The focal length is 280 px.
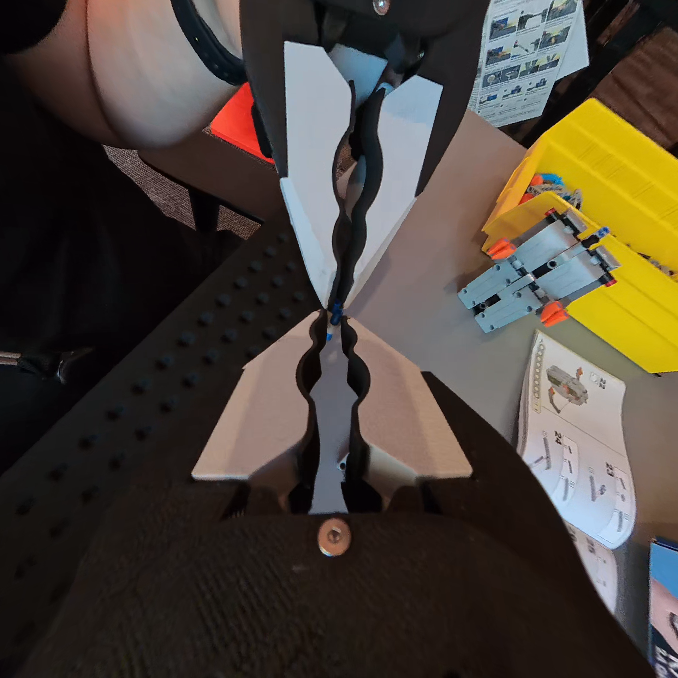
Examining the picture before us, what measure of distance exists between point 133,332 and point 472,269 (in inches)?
14.13

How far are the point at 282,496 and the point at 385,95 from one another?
14.4 centimetres

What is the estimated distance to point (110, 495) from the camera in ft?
0.585

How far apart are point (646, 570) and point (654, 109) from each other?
3810mm

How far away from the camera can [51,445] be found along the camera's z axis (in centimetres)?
18.0

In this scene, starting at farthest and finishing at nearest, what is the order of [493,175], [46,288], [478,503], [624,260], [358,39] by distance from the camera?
1. [493,175]
2. [624,260]
3. [46,288]
4. [358,39]
5. [478,503]

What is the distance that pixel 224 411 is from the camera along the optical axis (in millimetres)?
80

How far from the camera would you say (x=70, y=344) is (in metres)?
0.198

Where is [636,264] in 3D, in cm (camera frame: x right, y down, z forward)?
(28.2, -7.0, 26.9)

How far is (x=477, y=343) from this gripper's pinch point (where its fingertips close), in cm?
22.3

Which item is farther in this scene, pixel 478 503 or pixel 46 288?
pixel 46 288

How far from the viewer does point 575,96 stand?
1.120m

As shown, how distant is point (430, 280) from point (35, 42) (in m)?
0.382

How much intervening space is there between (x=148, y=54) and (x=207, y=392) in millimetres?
266

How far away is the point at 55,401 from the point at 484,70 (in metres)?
1.562

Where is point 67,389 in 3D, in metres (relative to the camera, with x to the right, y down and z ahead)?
(-0.189, 0.035, 0.198)

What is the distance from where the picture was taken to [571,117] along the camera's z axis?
1.198 ft

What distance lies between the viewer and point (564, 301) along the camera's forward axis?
0.242 m

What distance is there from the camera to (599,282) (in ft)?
0.766

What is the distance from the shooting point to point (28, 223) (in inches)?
7.00

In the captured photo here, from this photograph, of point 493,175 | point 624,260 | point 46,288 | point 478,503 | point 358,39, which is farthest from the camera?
point 493,175

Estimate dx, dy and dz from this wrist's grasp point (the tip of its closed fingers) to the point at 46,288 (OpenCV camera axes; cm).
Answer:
(-19.0, -2.0, 3.3)

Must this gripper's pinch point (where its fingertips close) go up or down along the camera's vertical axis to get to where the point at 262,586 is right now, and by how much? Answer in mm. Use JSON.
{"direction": "down", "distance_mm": 52}

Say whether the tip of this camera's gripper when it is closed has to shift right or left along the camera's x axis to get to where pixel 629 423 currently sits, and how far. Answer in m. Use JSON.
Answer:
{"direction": "right", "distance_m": 0.334}

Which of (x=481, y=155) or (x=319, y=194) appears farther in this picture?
(x=481, y=155)

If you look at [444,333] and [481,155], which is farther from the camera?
[481,155]

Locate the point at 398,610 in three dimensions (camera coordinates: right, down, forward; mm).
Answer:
(9, 40, 42)
